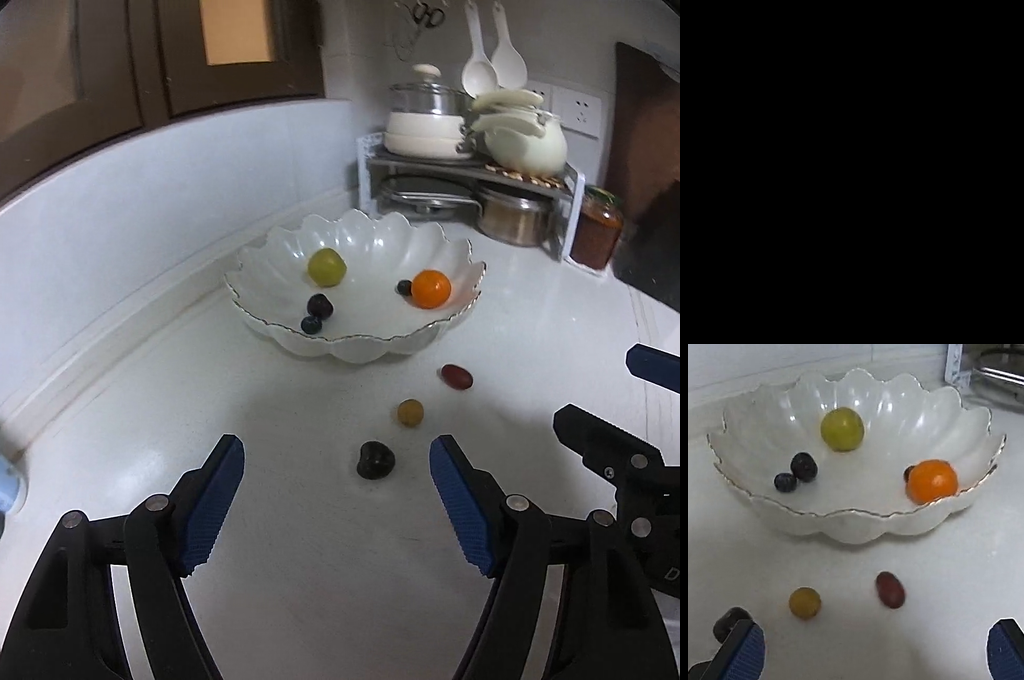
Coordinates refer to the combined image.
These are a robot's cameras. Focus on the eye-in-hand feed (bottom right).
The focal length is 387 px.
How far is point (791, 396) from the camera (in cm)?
43.7
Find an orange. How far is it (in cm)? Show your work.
Position in the image: (931, 481)
Edges: (906, 489), (955, 472)
Size in pixels = √((955 − 906)² + (489 − 472)²) = 52 px
Real size ≈ 4.7 cm
Depth = focal length × real size / size in pixels = 387 × 4.7 / 52 = 35.0 cm
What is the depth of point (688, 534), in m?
0.330
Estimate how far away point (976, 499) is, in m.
0.380
